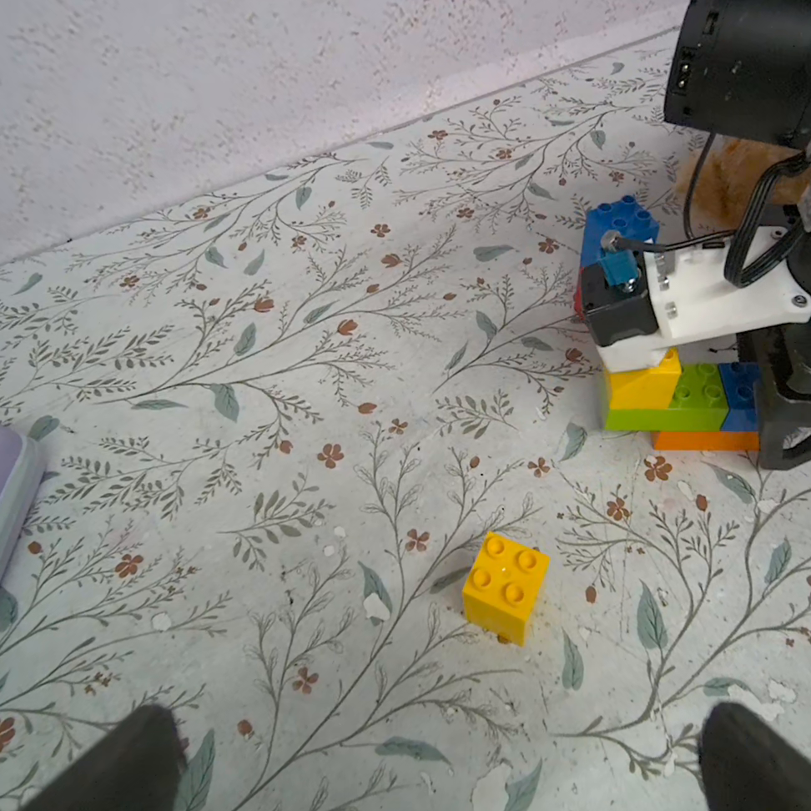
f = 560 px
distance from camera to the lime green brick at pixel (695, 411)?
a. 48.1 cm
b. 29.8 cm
b
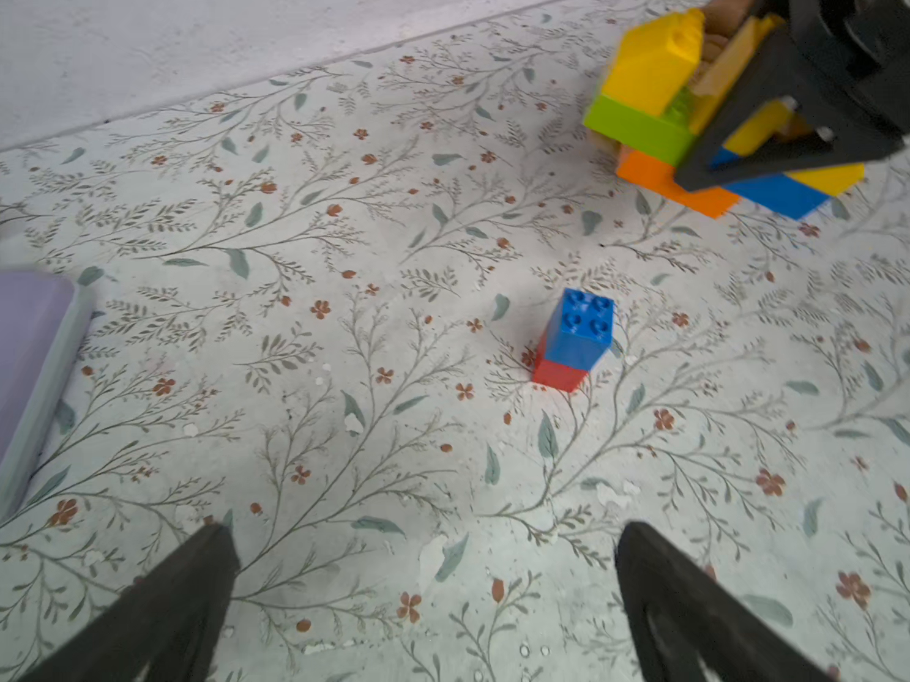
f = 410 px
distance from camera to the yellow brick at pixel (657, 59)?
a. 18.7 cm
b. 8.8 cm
a
